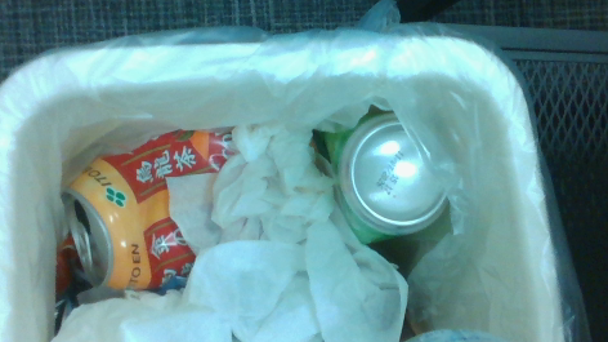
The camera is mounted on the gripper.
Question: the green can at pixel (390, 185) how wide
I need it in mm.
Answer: Around 48 millimetres

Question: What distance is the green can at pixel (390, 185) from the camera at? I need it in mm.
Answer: Around 396 millimetres

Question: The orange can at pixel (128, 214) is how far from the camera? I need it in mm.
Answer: Around 426 millimetres

